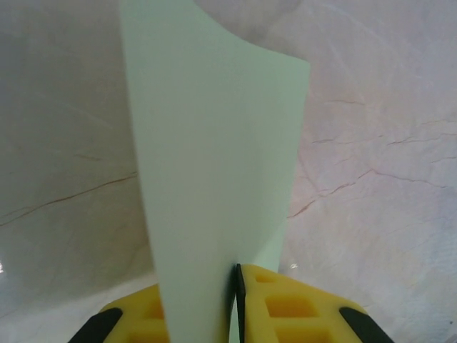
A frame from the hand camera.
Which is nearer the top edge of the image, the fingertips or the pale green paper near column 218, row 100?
the pale green paper near column 218, row 100
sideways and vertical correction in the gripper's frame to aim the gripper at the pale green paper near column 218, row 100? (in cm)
left 0.4 cm and up 5.4 cm
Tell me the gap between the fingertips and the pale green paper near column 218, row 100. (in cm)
5.8 cm
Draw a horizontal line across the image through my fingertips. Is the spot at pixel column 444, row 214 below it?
no
